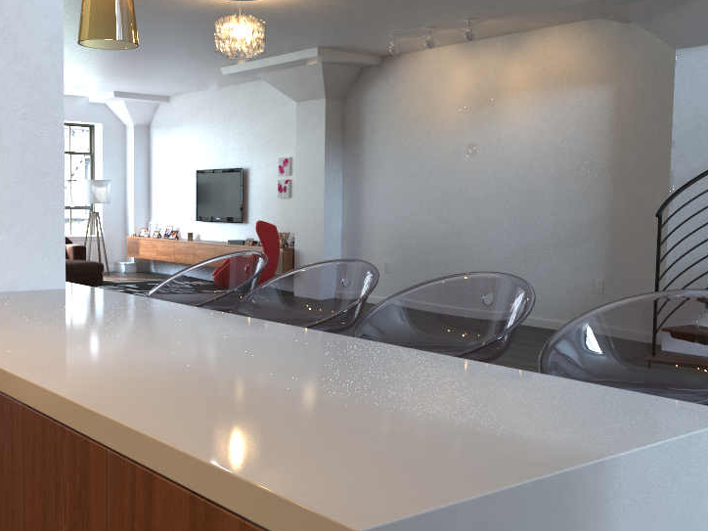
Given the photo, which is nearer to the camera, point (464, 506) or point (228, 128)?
point (464, 506)

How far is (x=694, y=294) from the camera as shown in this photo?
2141 millimetres

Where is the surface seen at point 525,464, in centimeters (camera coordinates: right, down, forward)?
(23, 27, 119)

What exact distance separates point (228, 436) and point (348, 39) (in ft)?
28.0

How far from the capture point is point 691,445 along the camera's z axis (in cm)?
139

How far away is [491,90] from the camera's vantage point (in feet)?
30.5

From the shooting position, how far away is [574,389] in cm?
169

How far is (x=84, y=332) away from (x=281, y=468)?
129 centimetres

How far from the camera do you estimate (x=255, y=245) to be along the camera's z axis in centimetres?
1205

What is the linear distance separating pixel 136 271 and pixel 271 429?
46.0 feet

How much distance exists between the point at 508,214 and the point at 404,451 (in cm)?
812

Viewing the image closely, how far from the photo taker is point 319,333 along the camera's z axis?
2.33 meters

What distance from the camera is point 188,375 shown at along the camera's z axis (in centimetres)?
174

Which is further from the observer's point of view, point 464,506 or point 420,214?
point 420,214

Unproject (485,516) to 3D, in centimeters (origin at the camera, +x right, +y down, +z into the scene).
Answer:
(16, 31, 106)

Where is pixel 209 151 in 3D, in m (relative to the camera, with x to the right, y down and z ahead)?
(-2.26, -1.79, 13.51)

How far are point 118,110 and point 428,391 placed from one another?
13948 mm

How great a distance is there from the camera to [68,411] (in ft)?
4.92

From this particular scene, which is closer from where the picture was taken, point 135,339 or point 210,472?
point 210,472

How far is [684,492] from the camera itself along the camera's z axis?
1380 millimetres

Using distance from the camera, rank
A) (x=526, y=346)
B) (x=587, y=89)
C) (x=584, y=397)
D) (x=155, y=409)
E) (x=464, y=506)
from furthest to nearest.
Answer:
(x=587, y=89)
(x=526, y=346)
(x=584, y=397)
(x=155, y=409)
(x=464, y=506)

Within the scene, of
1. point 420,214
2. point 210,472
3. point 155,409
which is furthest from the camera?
point 420,214

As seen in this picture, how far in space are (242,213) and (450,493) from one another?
11.9 meters
